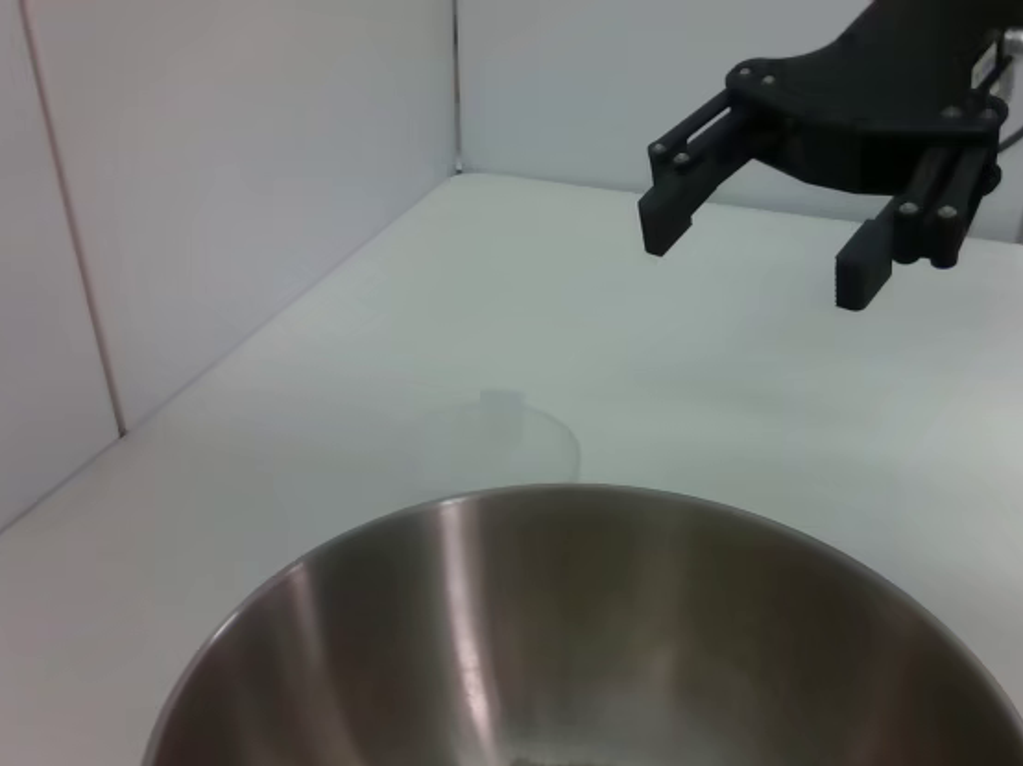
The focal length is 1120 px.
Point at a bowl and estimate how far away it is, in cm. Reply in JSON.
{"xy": [639, 632], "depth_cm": 37.7}
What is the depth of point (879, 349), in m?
0.62
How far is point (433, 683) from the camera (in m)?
0.37
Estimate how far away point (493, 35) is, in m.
0.79
